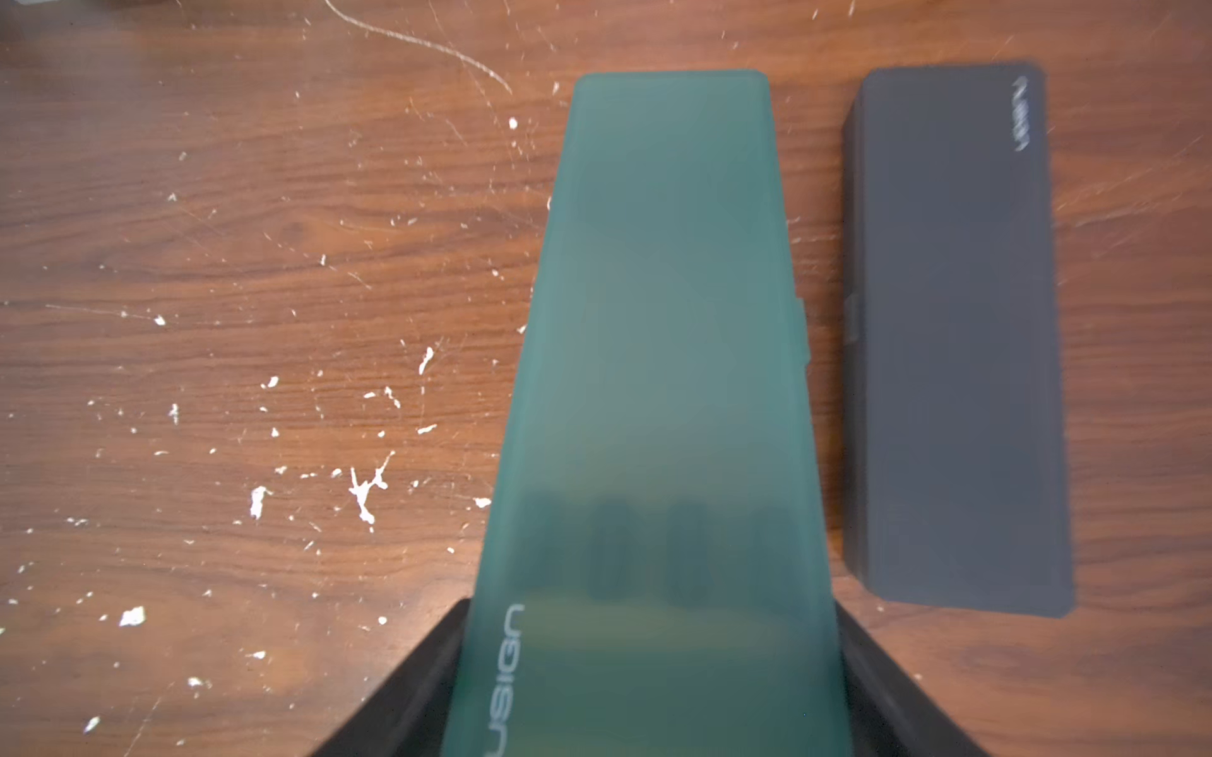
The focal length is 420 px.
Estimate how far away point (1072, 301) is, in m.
0.183
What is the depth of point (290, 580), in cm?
20.8
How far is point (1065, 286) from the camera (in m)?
0.184
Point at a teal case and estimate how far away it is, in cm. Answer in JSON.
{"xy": [671, 298], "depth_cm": 10.5}
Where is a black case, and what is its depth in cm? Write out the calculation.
Pixel: (957, 490)
Opposite edges: (931, 66), (961, 607)
Size in pixels = √((961 − 931)² + (607 − 66)²) = 542 px
Actual size ≈ 20.3 cm
Distance = focal length × actual size / size in pixels = 420 × 20.3 / 542 = 15.7 cm
